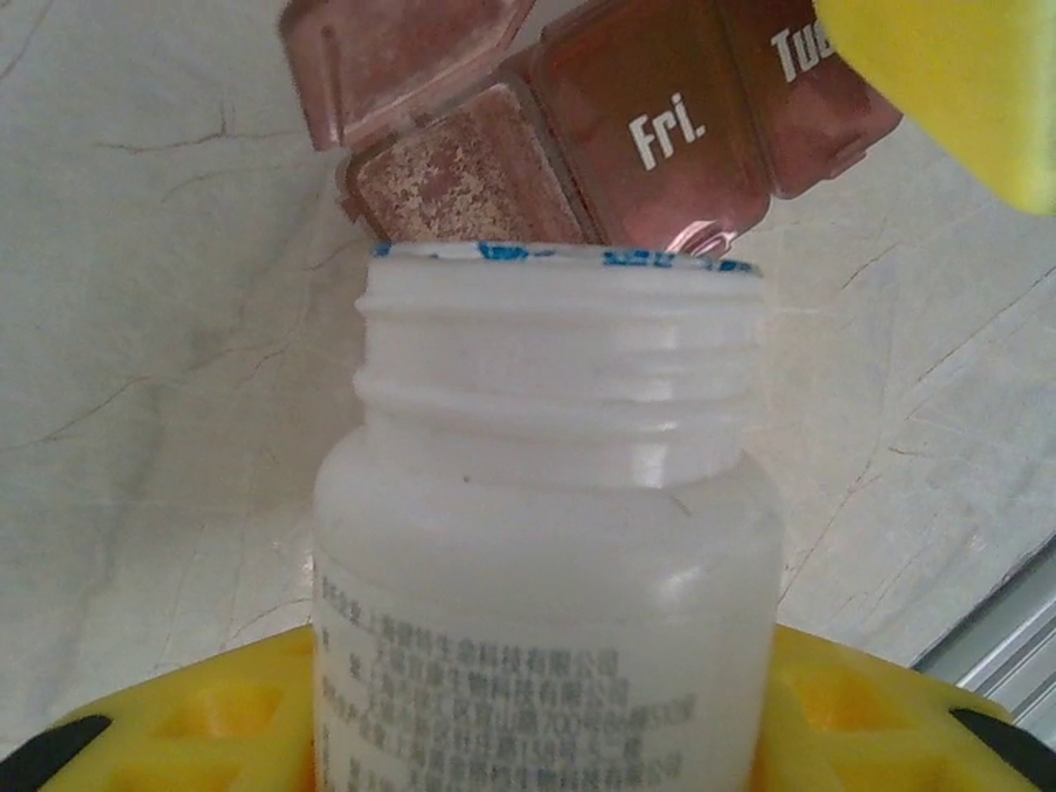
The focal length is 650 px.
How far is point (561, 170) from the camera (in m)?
0.088
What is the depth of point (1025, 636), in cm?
22.1
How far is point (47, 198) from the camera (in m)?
0.086
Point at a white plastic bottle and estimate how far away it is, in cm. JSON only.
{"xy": [548, 540], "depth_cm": 4.9}
